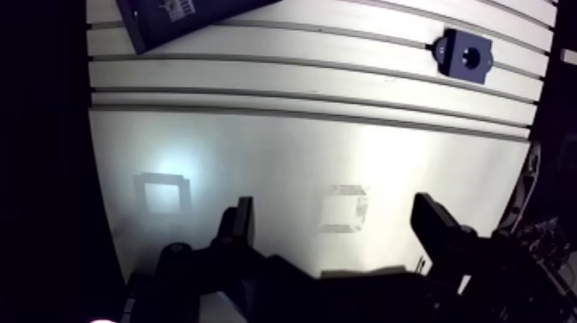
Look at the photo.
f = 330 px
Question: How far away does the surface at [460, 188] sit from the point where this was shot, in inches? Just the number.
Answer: 21.5

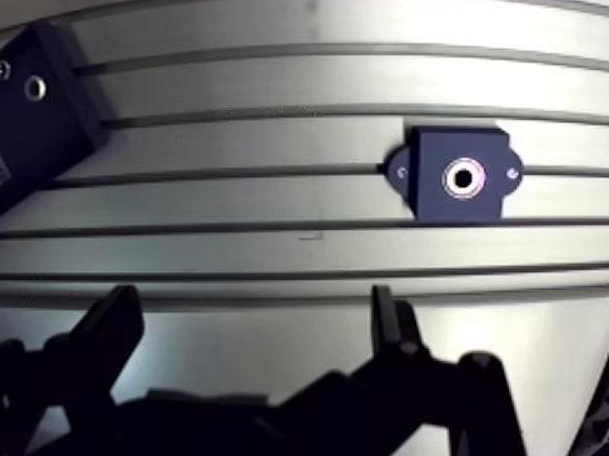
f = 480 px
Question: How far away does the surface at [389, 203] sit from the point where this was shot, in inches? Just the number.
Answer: 15.9

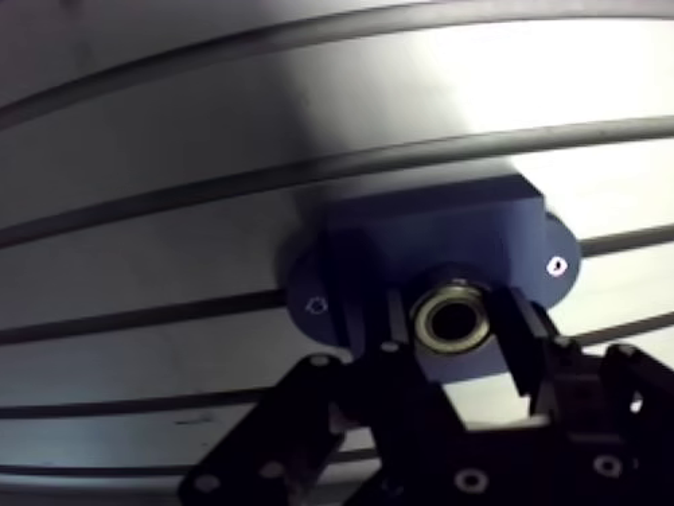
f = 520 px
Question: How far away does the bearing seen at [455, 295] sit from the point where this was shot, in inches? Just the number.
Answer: 6.7

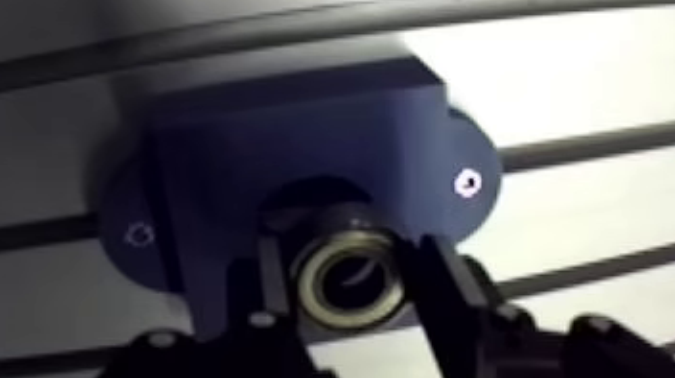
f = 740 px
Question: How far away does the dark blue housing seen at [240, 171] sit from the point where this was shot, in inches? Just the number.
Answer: 7.3

